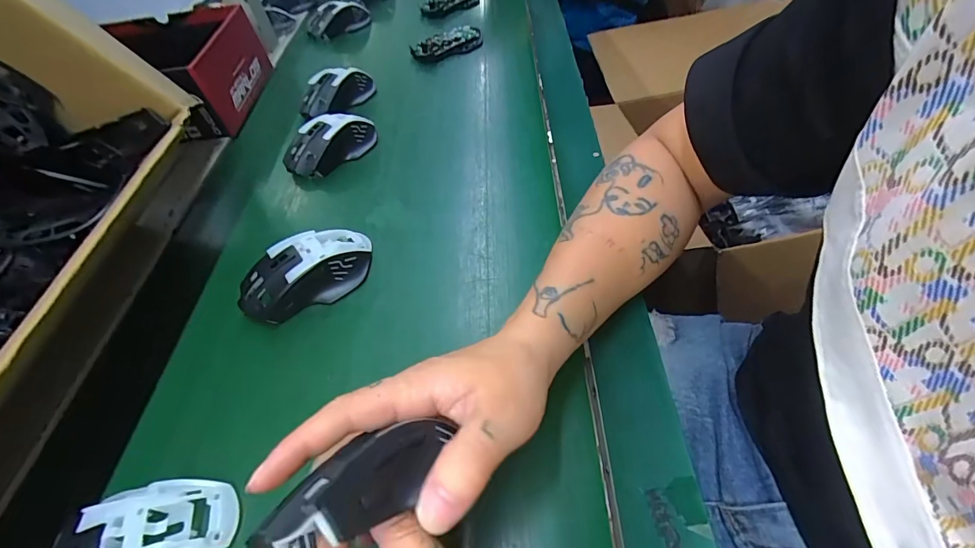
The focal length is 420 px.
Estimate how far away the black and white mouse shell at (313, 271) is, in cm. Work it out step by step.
Opposite edges: (238, 299), (372, 247)
True size ≈ 12.2 cm
Size in the image = √((372 − 238)² + (299 − 247)²) = 144 px
Depth = focal length × true size ÷ size in the image = 420 × 12.2 ÷ 144 = 35.6 cm
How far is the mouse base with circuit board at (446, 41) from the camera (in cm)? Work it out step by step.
Opposite edges: (411, 54), (482, 33)
True size ≈ 11.0 cm
Size in the image = √((482 − 411)² + (54 − 33)²) = 74 px
Depth = focal length × true size ÷ size in the image = 420 × 11.0 ÷ 74 = 62.4 cm
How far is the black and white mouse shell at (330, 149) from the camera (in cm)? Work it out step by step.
Opposite edges: (284, 165), (371, 120)
True size ≈ 11.1 cm
Size in the image = √((371 − 284)² + (165 − 120)²) = 98 px
Depth = focal length × true size ÷ size in the image = 420 × 11.1 ÷ 98 = 47.6 cm
